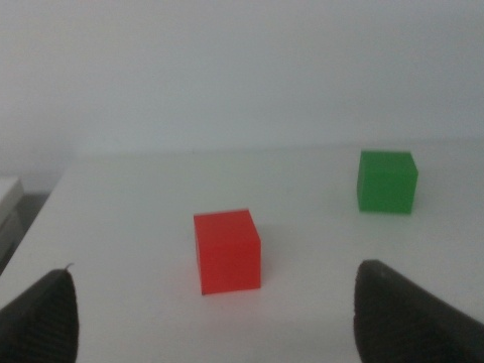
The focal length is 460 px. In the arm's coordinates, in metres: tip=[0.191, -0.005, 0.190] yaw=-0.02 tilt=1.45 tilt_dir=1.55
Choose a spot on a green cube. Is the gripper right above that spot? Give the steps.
Green cube: at (387, 182)
Spot straight below the gripper: below the picture
Error right in the picture ≈ 0.181 m
Error up in the picture ≈ 0.310 m
Picture right, in the arm's axes = (cos(yaw), sin(yaw)) = (cos(-0.02), sin(-0.02)) = (1.000, -0.020)
Picture up, in the arm's axes = (-sin(yaw), cos(yaw)) = (0.020, 1.000)
Move = error right × picture right + error up × picture up = 0.181 × (1.000, -0.020) + 0.310 × (0.020, 1.000) = (0.187, 0.306) m
Goal = tip + move = (0.191, -0.005) + (0.187, 0.306) = (0.378, 0.301) m
Distance to move = √(0.187² + 0.306²) = 0.359 m
Lined up (within 0.02 m)? 0.359 ≥ 0.02, so no
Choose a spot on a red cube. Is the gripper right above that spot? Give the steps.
Red cube: at (227, 250)
Spot straight below the gripper: below the picture
Error right in the picture ≈ 0.013 m
Error up in the picture ≈ 0.203 m
Picture right, in the arm's axes = (cos(yaw), sin(yaw)) = (cos(-0.02), sin(-0.02)) = (1.000, -0.020)
Picture up, in the arm's axes = (-sin(yaw), cos(yaw)) = (0.020, 1.000)
Move = error right × picture right + error up × picture up = 0.013 × (1.000, -0.020) + 0.203 × (0.020, 1.000) = (0.017, 0.203) m
Goal = tip + move = (0.191, -0.005) + (0.017, 0.203) = (0.208, 0.198) m
Distance to move = √(0.017² + 0.203²) = 0.204 m
Lined up (within 0.02 m)? 0.204 ≥ 0.02, so no
